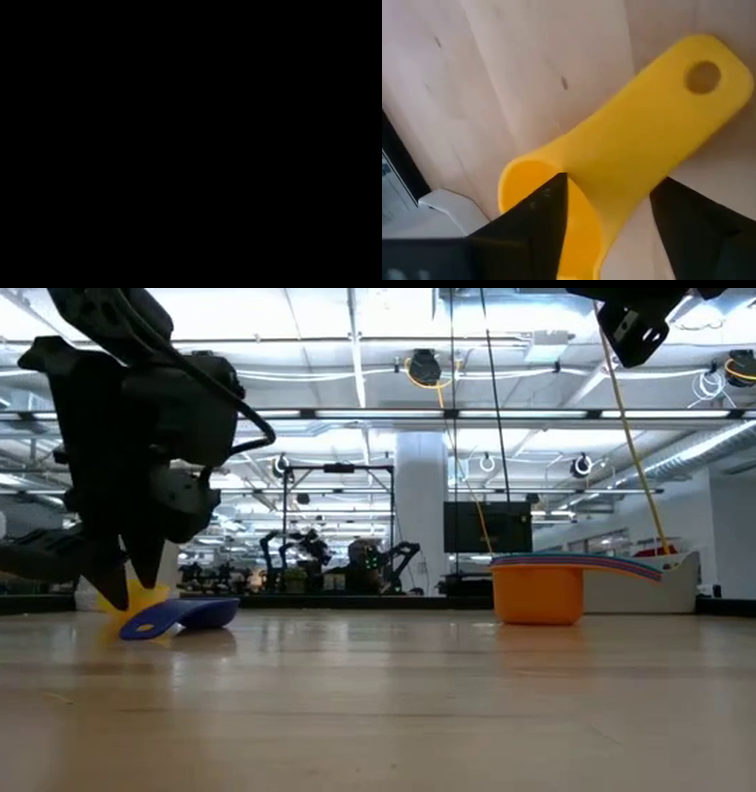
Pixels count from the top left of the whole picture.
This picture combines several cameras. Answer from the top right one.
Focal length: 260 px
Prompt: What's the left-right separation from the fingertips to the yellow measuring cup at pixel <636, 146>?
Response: 6 mm right

